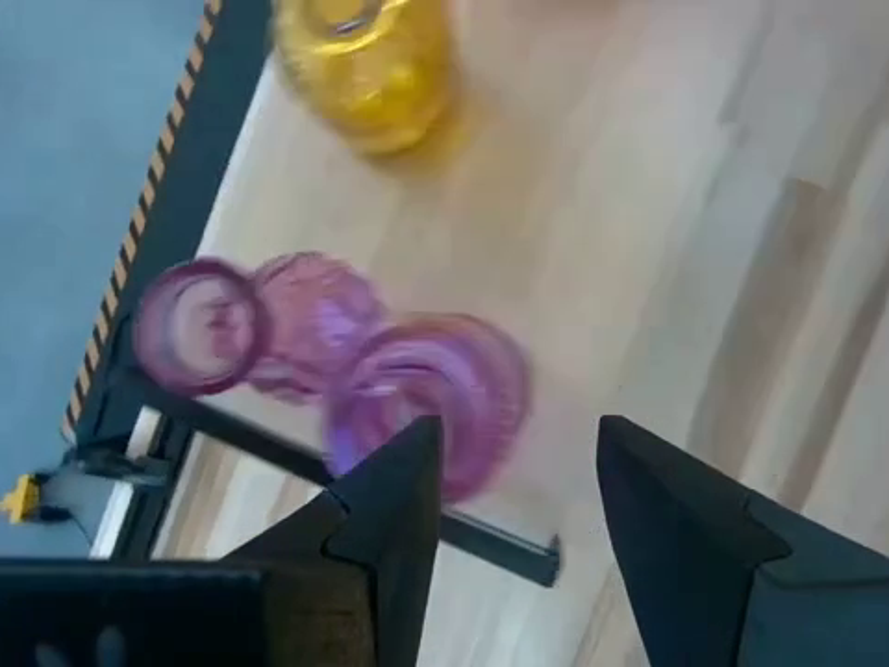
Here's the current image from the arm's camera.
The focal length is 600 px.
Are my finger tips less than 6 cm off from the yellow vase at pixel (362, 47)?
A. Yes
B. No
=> B.
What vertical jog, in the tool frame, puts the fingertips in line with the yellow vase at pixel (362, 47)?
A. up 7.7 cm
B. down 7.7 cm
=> A.
